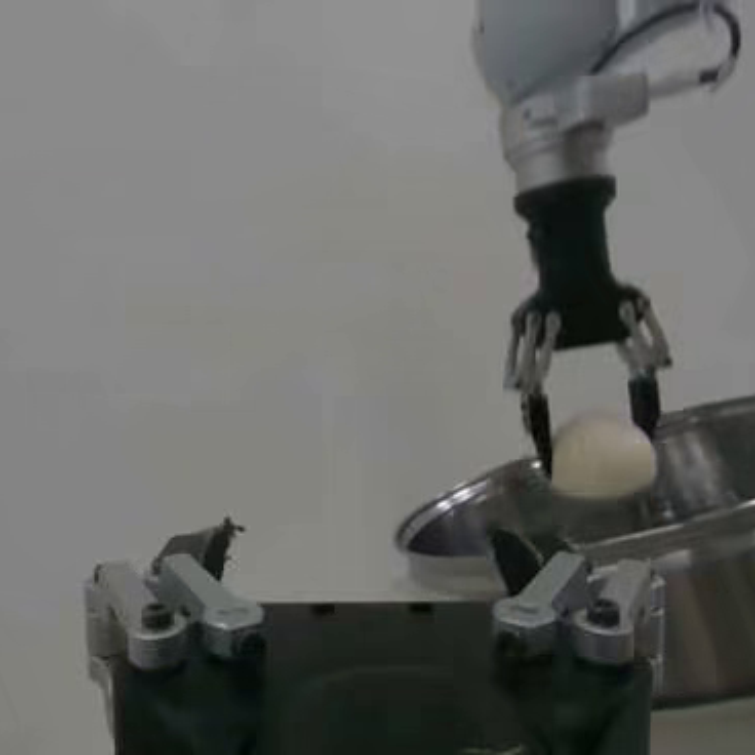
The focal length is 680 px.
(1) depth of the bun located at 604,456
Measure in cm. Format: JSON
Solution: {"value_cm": 42.6}
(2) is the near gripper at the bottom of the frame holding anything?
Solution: No, its jaws are empty.
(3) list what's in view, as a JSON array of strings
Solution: ["robot arm with black two-finger gripper", "pale rounded bun-like object", "shiny metal pots or bowls", "camera-side gripper", "plain light grey background"]
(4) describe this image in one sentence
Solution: A robot arm reaches down from the upper right with its gripper around a pale, rounded bun-like object by some shiny metal cookware, while the camera's own open gripper shows along the bottom.
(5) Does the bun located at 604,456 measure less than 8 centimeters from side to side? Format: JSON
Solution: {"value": true}
